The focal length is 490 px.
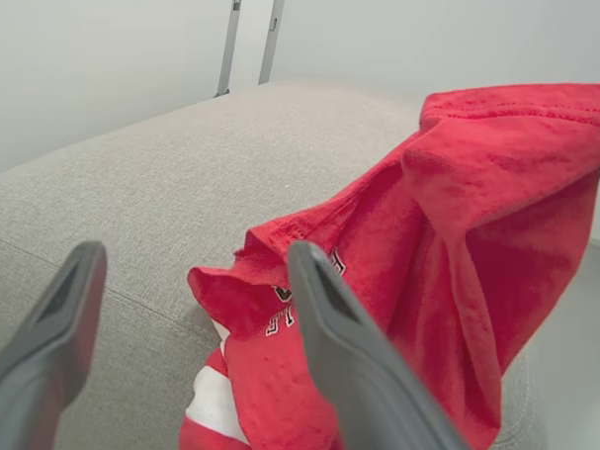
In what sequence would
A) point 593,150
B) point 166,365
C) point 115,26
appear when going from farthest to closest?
point 115,26
point 166,365
point 593,150

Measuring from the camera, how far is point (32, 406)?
6.4cm

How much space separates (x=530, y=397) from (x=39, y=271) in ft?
1.238

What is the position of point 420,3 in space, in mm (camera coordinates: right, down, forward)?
(298, -553, 1265)

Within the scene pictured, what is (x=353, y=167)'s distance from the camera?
0.593 metres

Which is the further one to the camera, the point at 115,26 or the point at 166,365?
the point at 115,26

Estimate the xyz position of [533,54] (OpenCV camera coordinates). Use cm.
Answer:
(55.0, -40.6, 124.7)

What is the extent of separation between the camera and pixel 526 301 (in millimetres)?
222

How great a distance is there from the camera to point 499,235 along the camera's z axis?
216 millimetres

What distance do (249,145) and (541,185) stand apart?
1.430ft

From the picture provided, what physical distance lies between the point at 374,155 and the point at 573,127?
1.489 feet

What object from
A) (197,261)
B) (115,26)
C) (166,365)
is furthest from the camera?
(115,26)

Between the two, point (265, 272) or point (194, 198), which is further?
point (194, 198)

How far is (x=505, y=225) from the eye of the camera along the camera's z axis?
21.4 cm

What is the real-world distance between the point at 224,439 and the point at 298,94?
0.768 m

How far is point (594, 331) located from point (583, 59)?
621 millimetres

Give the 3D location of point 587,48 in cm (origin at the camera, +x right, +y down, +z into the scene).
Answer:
(65.7, -40.6, 121.9)

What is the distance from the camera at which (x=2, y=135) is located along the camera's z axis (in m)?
0.767

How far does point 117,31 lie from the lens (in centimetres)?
96.7

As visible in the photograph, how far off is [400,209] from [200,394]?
15.3 cm

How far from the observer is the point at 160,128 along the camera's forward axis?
63.3 centimetres

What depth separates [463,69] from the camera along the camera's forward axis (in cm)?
129.9

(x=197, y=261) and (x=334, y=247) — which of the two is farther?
(x=197, y=261)
